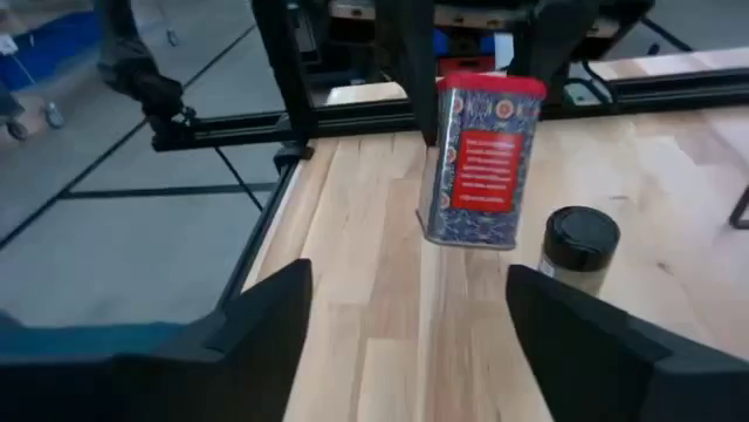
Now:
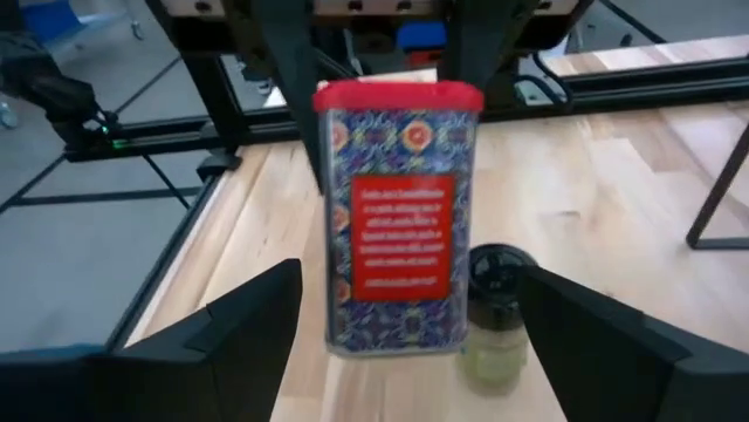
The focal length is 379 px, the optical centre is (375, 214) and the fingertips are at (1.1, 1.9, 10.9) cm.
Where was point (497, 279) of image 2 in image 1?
[581, 230]
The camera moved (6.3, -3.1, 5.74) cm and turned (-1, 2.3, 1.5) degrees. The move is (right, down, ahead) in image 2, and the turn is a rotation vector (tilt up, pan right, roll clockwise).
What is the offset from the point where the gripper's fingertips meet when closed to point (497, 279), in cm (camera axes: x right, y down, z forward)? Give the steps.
In image 1: (581, 230)
Lens distortion: small
Without the rotation = (581, 230) rotated by (1, -2.3, -1.5) degrees = (562, 218)
Shift in x = 562 − 497 = 65 px
Pixels from centre = 562 − 375 = 187 px
Depth = (focal length × move right − pixels from centre × move ahead) / shift = (379 × 6.3 − 187 × 5.74) / 65 = (2387.7 − 1073.38) / 65 = 1314.32 / 65 = 20.2 cm
Right of the camera = (x − centre x) × depth / focal length = (497 − 375) × 20.2 / 379 = 6.5 cm
Down from the camera = (y − centre y) × depth / focal length = (279 − 214) × 20.2 / 379 = 3.5 cm
From the fingertips = (right, down, depth) − fingertips = (6.5, 3.5, 20.2) − (1.1, 1.9, 10.9) = (5.4, 1.6, 9.3) cm
Between the fingers? no
